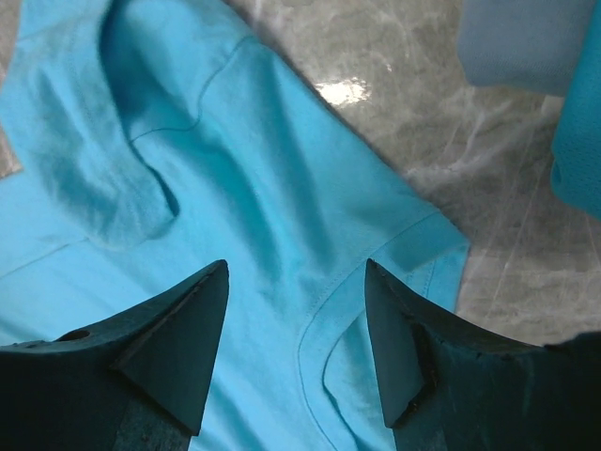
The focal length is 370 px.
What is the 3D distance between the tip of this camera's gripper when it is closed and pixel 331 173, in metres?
0.05

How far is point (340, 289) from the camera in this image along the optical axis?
177 mm

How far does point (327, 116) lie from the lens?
156mm

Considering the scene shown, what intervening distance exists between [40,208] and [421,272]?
257 mm

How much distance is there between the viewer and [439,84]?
141mm

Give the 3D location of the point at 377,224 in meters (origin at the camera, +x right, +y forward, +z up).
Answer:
(0.031, 0.162, 0.000)

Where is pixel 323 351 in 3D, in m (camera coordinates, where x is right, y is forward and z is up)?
(0.008, 0.198, -0.069)

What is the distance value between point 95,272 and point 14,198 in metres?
0.08

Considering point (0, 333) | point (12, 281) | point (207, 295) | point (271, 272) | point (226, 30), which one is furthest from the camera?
point (0, 333)

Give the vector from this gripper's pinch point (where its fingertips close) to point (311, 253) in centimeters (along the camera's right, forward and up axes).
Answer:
(0.7, 2.6, 0.4)

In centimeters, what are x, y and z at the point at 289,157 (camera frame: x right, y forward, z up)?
(-0.8, 16.4, 2.9)

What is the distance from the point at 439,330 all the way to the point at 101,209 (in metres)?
0.18

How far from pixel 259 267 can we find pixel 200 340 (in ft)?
0.29

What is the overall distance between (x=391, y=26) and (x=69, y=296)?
293mm

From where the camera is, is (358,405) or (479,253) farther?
(358,405)

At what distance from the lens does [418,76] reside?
5.61 inches

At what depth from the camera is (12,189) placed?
0.26 m

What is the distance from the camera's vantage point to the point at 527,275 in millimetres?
154

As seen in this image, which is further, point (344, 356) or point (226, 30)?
point (344, 356)

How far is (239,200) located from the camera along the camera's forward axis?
183 millimetres

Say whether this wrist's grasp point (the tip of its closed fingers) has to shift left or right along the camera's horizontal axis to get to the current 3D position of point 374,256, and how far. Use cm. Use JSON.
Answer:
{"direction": "right", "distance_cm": 3.5}

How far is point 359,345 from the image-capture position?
19.3cm

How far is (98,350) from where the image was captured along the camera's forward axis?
0.196 feet

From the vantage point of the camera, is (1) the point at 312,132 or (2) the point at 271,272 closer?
(1) the point at 312,132

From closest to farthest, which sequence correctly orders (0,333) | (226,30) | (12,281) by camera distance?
(226,30), (12,281), (0,333)

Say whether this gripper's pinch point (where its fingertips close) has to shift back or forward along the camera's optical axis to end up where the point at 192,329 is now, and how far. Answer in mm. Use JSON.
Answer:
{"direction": "back", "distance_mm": 46}

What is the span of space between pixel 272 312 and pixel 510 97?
0.501 feet
